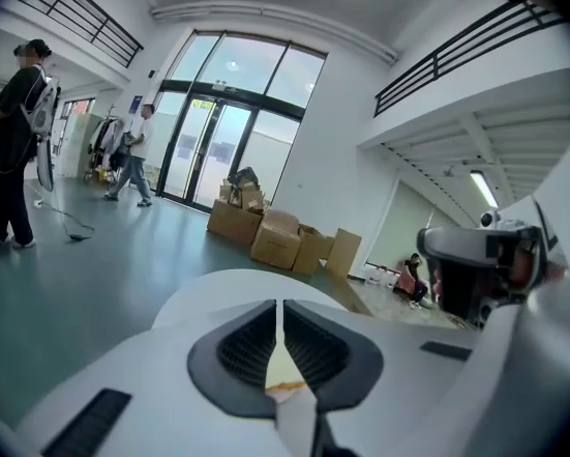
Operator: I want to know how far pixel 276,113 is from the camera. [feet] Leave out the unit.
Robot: 9.0
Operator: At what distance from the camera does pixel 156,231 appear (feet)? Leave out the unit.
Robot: 5.5
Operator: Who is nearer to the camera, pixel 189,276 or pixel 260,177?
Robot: pixel 189,276
